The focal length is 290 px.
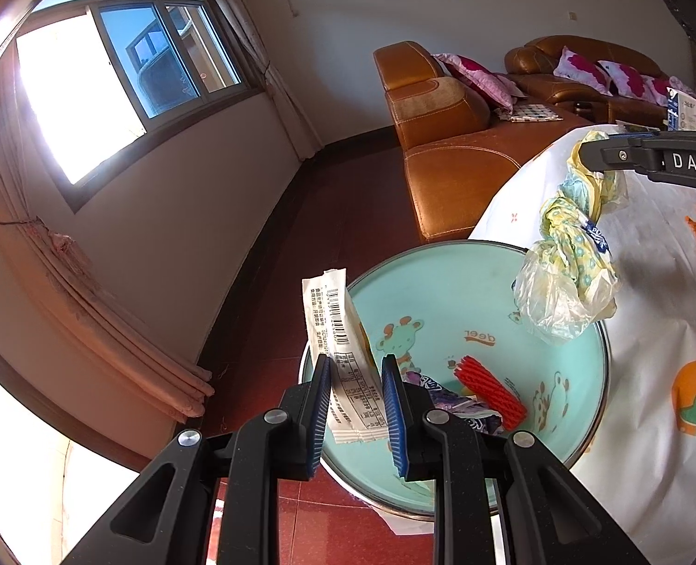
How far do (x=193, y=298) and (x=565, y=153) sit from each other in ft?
4.14

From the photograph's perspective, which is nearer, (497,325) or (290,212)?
(497,325)

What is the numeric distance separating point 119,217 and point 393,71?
1.34 meters

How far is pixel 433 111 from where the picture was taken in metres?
0.96

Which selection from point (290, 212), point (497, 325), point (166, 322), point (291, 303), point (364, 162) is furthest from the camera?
point (364, 162)

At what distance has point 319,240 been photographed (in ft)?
5.23

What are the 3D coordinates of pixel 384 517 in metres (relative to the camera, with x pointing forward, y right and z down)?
(0.307, 0.050, 0.337)

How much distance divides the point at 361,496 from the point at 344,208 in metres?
1.73

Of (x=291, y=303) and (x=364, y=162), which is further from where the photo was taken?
(x=364, y=162)

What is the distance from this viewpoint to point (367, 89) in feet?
6.91

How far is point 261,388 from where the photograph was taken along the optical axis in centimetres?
97.4

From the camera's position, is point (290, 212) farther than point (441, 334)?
Yes

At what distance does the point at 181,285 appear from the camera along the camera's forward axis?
102.6cm

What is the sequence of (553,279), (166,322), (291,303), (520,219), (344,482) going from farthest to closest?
(291,303)
(166,322)
(520,219)
(344,482)
(553,279)

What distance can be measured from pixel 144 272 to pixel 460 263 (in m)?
1.04

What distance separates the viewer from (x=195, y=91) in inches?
49.18

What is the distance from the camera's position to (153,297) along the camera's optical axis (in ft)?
2.88

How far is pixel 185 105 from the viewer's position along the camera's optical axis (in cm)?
115.5

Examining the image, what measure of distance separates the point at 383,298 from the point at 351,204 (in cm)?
156.6

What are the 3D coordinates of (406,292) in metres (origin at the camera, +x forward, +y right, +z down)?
(0.273, 0.057, 0.009)

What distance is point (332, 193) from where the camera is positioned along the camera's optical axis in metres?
1.98

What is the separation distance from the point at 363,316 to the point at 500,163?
77.8cm

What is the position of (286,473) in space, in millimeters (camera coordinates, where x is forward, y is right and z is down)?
(62, -17, 50)
